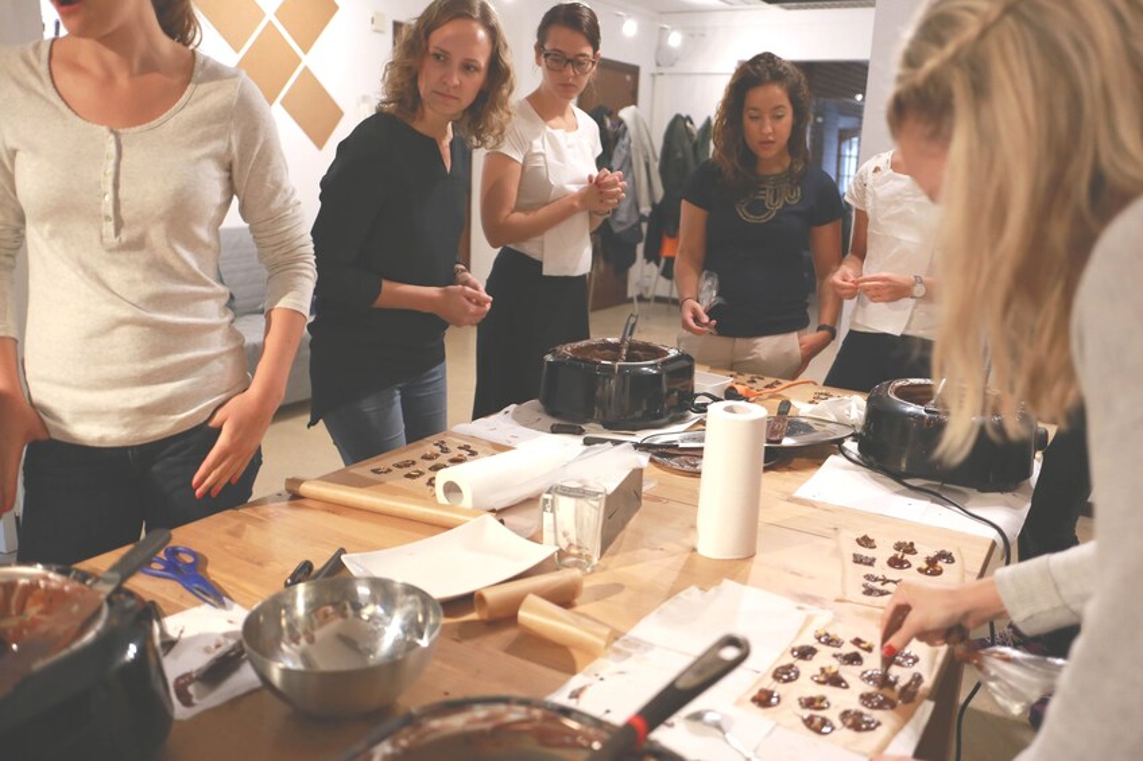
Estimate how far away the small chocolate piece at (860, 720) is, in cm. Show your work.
Edges: (840, 713), (877, 728)
Real size ≈ 4.2 cm
Apparent size = sqrt((877 - 840)^2 + (728 - 713)^2) = 40 px
Focal length ≈ 930 px
Distance from the camera = focal length * real size / apparent size = 930 * 4.2 / 40 = 97.7 cm
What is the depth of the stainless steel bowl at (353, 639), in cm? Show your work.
Edges: (241, 633), (440, 633)
Real size ≈ 21.8 cm
Apparent size = 440 - 241 = 199 px
Distance from the camera = focal length * real size / apparent size = 930 * 21.8 / 199 = 101.9 cm
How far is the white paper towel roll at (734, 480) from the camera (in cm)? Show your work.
Edges: (737, 401), (723, 560)
Real size ≈ 23.8 cm
Apparent size = sqrt((737 - 723)^2 + (560 - 401)^2) = 160 px
Distance from the camera = focal length * real size / apparent size = 930 * 23.8 / 160 = 138.3 cm
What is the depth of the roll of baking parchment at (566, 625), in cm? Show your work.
Edges: (519, 607), (608, 646)
Real size ≈ 11.7 cm
Apparent size = sqrt((608 - 519)^2 + (646 - 607)^2) = 97 px
Distance from the camera = focal length * real size / apparent size = 930 * 11.7 / 97 = 112.2 cm
